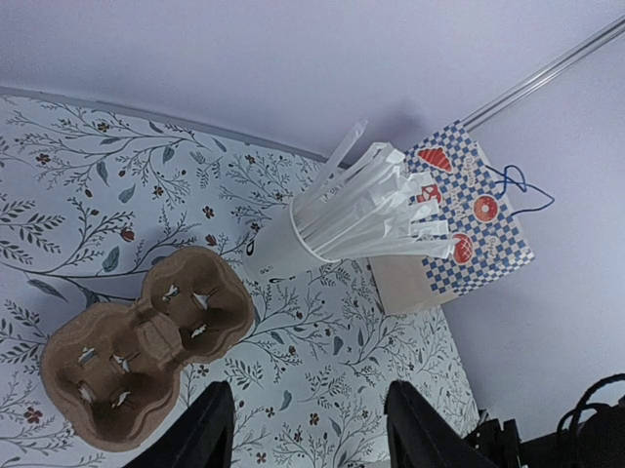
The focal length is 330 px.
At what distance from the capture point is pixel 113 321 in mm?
233

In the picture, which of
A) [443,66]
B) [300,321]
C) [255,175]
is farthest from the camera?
[443,66]

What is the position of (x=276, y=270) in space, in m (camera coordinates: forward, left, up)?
(0.381, 0.038, -0.048)

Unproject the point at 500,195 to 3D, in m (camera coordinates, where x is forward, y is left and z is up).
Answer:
(0.494, -0.319, 0.057)

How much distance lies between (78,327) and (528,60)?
928mm

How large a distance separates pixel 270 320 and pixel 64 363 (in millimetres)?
248

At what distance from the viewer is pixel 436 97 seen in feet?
2.139

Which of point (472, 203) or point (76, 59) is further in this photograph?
point (472, 203)

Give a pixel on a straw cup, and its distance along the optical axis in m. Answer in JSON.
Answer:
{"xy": [278, 249], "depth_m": 0.358}

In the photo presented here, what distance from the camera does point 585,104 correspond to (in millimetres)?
598

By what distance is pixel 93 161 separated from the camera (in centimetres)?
31.3

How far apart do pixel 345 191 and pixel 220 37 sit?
262 millimetres

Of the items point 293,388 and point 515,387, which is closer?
point 293,388

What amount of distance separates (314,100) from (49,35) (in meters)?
0.419

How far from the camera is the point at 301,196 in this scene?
1.118 feet

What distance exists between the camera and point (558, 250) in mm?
652

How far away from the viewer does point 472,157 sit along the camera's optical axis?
1.761 ft

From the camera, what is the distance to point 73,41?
0.873 ft
